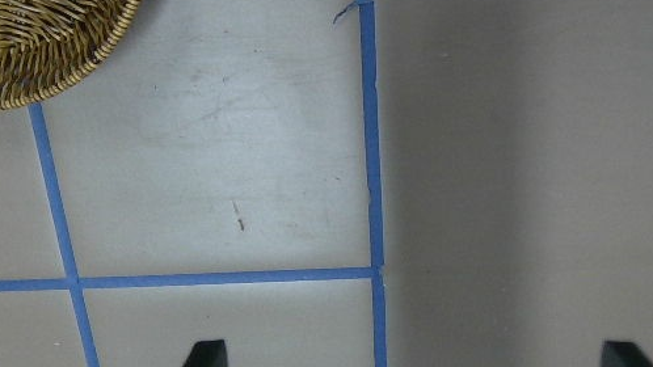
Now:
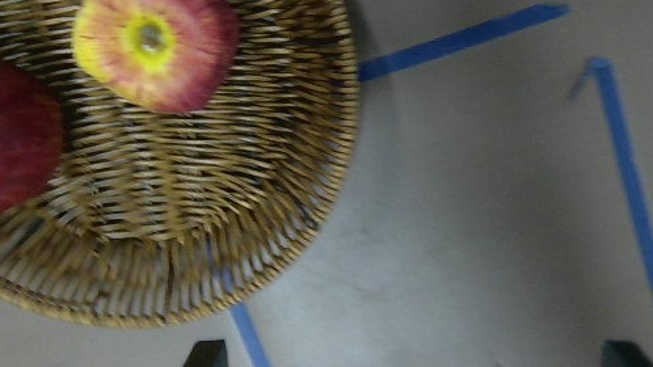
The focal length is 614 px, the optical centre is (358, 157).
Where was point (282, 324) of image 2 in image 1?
[73, 145]
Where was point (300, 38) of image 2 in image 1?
out of view
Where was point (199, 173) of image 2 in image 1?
[25, 2]
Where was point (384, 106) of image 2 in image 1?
out of view
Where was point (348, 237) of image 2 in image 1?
[139, 88]
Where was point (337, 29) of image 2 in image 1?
out of view
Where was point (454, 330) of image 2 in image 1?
[210, 186]
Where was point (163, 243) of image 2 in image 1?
out of view
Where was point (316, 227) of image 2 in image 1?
[98, 63]
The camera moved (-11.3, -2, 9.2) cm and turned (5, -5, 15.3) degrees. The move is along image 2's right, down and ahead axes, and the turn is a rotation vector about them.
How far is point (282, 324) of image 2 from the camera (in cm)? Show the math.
Same point in image 1: (73, 145)
Lens distortion: small
Corrected for the turn = (73, 145) rotated by (-5, 5, -15.3) degrees = (147, 264)
Shift in x = 147 - 282 = -135 px
Pixels from centre = 147 - 358 = -211 px
Depth = (focal length * move right - pixels from centre * move ahead) / shift = (614 * (-11.3) - (-211) * 9.2) / (-135) = (-6938.2 - (-1941.2)) / (-135) = -4997 / (-135) = 37.0 cm
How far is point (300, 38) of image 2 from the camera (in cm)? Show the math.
Same point in image 1: out of view, so can't triangulate
Depth by eye ≈ 30.9 cm
